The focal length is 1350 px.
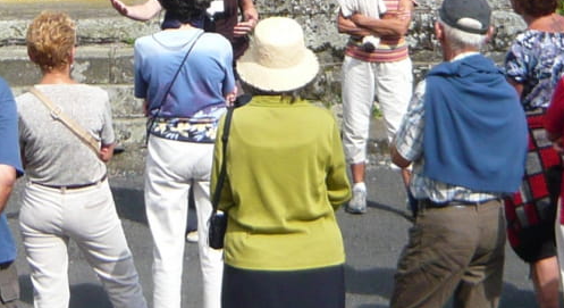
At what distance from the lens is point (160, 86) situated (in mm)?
5570

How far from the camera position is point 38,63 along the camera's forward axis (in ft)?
16.6

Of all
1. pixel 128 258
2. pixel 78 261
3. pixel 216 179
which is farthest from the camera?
pixel 78 261

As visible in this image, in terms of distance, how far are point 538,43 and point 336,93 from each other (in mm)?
3912

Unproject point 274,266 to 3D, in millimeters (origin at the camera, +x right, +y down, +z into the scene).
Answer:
(-26, 365, 4395)

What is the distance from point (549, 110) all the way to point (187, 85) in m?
1.45

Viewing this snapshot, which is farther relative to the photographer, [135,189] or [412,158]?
[135,189]

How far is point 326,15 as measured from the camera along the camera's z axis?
9.65m

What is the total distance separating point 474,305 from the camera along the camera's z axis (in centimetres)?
488

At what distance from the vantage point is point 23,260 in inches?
283

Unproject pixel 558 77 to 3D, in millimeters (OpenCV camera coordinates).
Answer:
(1150, -315, 5711)

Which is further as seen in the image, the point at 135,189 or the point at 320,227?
the point at 135,189

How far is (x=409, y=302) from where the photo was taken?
4.82 metres

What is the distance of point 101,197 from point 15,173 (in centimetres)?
79

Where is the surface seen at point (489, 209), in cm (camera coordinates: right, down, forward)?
(73, 20, 479)

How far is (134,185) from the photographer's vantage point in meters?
8.59

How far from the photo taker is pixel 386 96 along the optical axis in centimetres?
809

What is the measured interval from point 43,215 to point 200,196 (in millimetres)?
883

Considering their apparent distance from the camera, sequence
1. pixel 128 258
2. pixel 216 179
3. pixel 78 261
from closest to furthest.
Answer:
pixel 216 179 < pixel 128 258 < pixel 78 261

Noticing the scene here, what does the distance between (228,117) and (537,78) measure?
1808 mm

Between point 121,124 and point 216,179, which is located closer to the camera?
point 216,179

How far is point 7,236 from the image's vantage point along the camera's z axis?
4.45 m

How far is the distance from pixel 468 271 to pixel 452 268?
113mm
